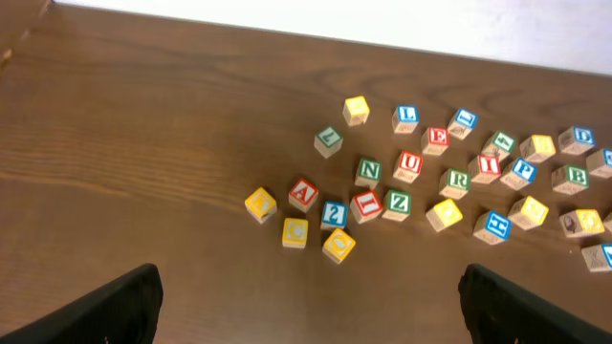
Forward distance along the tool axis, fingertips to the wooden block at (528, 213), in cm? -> Along the tool axis, the wooden block at (528, 213) sits beyond the tool tip by 27.6 centimeters.
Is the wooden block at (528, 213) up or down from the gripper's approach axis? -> For pointing at the wooden block at (528, 213), the required vertical shift in the gripper's own frame is down.
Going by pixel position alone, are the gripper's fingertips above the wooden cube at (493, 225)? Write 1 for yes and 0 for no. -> 0.
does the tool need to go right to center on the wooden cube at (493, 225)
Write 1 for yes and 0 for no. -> 1
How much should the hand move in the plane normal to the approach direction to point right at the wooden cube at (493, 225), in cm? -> To center the wooden cube at (493, 225) on the tool axis, the gripper moves 24.2 centimeters to the right and 16.6 centimeters down.
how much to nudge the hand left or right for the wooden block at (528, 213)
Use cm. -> With respect to the gripper tips, the lateral displacement of the wooden block at (528, 213) is 29.4 centimeters to the right.
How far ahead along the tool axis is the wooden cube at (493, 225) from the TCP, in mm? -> Projected onto the approach axis, the distance from the fingertips to the wooden cube at (493, 225) comes to 261 millimeters.
